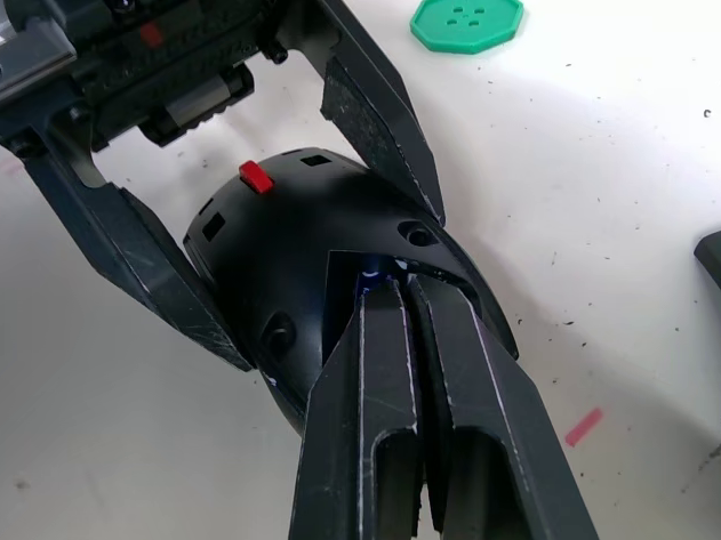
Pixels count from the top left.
[request] So how far away from us is the green scalloped disc at <467, 19> in this picture (cm)?
[reply] around 18.4 centimeters
[request] Along the viewing direction, how far away is point <261, 444> (cm)?
[reply] around 11.3 centimeters
[request] If you measured straight from the green scalloped disc at <467, 19> to point <441, 393> with a ruler, what would you get (cm)?
[reply] around 17.5 centimeters
[request] Give an estimate of the distance between point <550, 190> and point <109, 258>. Answer in cm.
[reply] around 12.2 centimeters
[request] distance from camera to point <441, 393> (cm)?
[reply] around 6.2 centimeters
[request] how much behind point <109, 258> is point <553, 209>
Answer in cm.
[reply] around 3.8 centimeters
[request] Compute the depth of point <550, 190> in camera coordinates. Answer in cm.
[reply] around 13.7 centimeters
